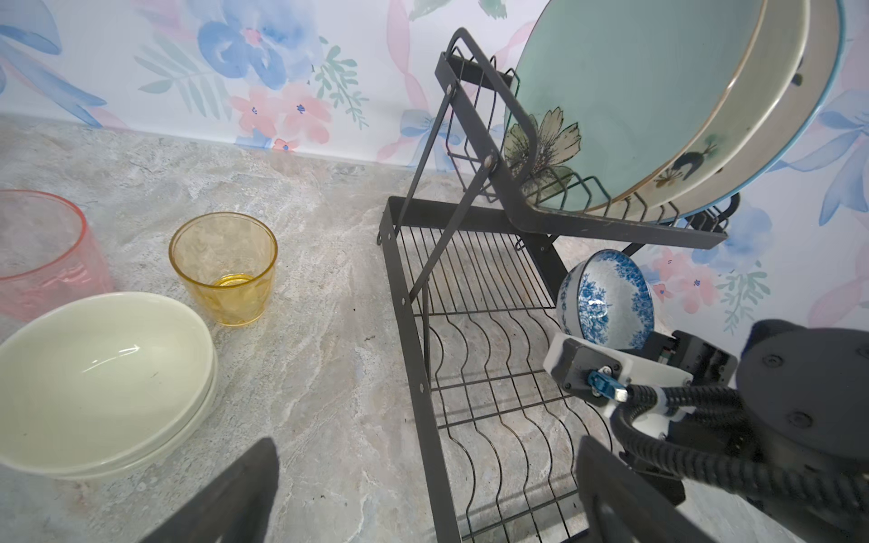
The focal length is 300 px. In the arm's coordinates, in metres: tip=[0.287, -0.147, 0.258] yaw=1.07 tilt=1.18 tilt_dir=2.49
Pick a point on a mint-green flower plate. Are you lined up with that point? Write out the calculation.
Mint-green flower plate: at (625, 94)
Going straight down, the gripper lands at: (331, 514)
Gap right in the image: about 0.142 m
Gap up in the image: about 0.229 m
Image right, in the arm's axes = (cos(yaw), sin(yaw)) = (cos(1.07), sin(1.07)) = (0.480, 0.877)
Image up, in the arm's axes = (-sin(yaw), cos(yaw)) = (-0.877, 0.480)
Move = gap right * image right + gap up * image up = 0.142 * (0.480, 0.877) + 0.229 * (-0.877, 0.480) = (-0.133, 0.234) m
Target = tip + move = (0.287, -0.147) + (-0.133, 0.234) = (0.154, 0.087) m
Distance to move = sqrt((-0.133)^2 + 0.234^2) = 0.269 m
Lined up (within 0.02 m)? 0.269 >= 0.02, so no
